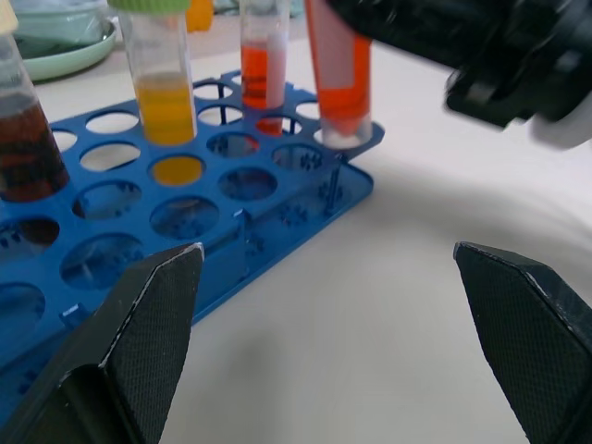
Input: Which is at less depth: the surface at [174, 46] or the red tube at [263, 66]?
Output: surface at [174, 46]
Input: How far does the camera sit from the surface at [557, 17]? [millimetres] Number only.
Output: 120
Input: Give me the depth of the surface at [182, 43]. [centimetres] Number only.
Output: 17.2
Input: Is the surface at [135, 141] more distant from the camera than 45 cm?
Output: No
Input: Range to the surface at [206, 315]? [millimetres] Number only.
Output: 170
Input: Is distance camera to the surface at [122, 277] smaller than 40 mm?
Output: No
